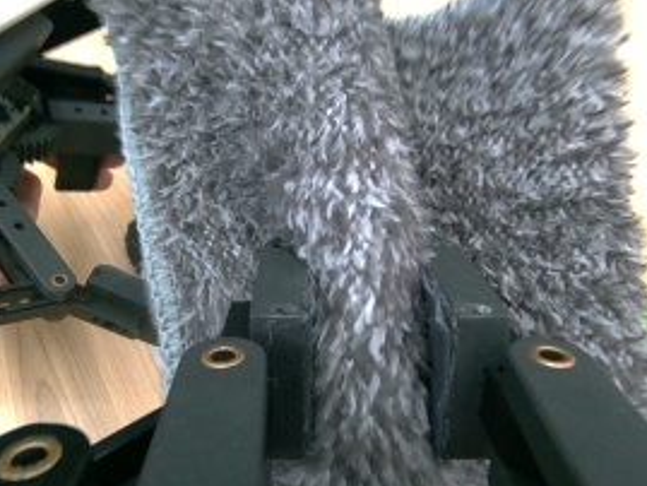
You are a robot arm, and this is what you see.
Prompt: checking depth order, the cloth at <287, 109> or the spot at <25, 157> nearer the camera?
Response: The cloth at <287, 109>

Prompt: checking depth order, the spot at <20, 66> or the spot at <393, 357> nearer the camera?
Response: The spot at <393, 357>

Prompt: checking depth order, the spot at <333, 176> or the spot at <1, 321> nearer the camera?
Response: The spot at <333, 176>

